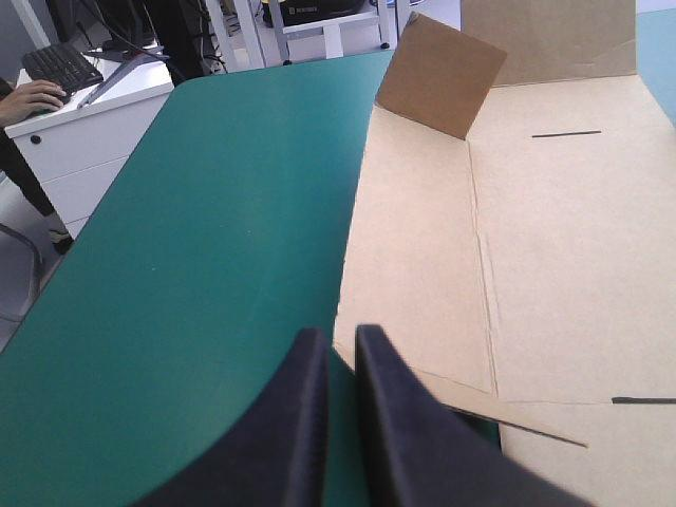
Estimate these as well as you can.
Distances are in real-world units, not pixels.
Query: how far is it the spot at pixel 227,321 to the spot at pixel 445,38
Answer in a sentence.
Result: The 3D distance between the spot at pixel 227,321 and the spot at pixel 445,38 comes to 28.1 cm.
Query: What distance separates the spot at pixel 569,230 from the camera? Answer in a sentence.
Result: The spot at pixel 569,230 appears at a camera distance of 38.6 cm.
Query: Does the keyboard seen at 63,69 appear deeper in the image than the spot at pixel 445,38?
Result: yes
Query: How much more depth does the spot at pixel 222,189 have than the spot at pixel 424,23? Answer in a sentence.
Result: The range offset of the spot at pixel 222,189 beyond the spot at pixel 424,23 is 7.3 cm.
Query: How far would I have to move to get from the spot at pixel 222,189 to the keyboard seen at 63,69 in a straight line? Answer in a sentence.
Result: Between the spot at pixel 222,189 and the keyboard seen at 63,69, the distance is 86.9 cm.
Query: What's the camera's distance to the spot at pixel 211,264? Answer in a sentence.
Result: The image puts the spot at pixel 211,264 at a depth of 41.2 cm.
